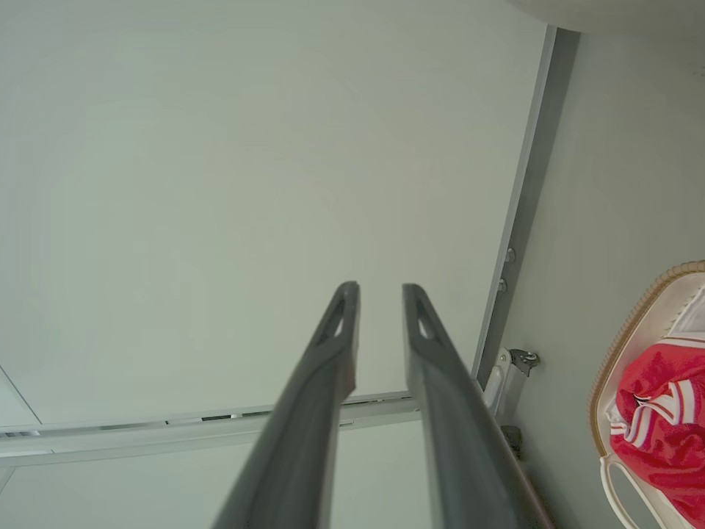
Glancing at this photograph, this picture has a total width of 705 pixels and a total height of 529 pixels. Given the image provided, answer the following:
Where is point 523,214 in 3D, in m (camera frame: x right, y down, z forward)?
(0.423, -0.123, 0.876)

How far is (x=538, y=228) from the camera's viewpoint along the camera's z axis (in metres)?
0.838

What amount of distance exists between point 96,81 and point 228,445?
816 mm

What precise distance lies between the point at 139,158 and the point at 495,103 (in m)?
0.659

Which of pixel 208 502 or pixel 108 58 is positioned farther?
pixel 208 502

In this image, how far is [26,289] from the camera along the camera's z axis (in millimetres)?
750

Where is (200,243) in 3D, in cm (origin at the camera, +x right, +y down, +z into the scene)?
(-31.0, -4.3, 75.4)

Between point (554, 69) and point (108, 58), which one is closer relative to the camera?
point (108, 58)

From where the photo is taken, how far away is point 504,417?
1.032m

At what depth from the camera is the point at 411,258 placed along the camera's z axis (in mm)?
837

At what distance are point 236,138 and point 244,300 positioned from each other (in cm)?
35.0

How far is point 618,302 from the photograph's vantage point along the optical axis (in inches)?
23.59

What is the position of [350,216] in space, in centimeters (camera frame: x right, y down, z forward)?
(-0.2, -10.2, 76.9)

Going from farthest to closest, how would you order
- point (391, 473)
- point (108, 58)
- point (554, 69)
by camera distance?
point (391, 473), point (554, 69), point (108, 58)

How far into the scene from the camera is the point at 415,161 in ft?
2.389

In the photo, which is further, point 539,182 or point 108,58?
point 539,182

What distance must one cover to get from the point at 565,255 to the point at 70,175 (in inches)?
37.96

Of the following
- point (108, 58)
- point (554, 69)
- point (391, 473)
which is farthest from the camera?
point (391, 473)

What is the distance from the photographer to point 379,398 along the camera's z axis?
1066 millimetres

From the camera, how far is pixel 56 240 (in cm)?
71.0

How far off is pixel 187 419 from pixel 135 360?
0.791ft

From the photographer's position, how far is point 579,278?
2.299ft

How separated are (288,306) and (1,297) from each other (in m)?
0.592
